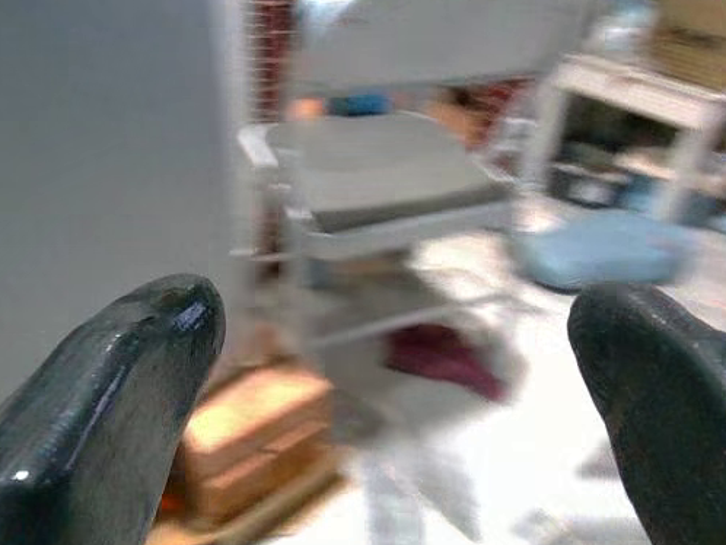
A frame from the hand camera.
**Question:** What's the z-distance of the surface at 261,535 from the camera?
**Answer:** Close to 35.4 in.

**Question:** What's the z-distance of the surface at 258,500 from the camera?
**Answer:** Close to 35.0 in.

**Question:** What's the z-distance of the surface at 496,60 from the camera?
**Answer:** Close to 32.6 in.

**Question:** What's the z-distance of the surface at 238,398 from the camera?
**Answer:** Close to 33.9 in.

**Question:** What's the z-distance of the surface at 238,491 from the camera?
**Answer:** Close to 33.6 in.

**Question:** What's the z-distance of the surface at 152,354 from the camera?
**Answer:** Close to 2.9 in.

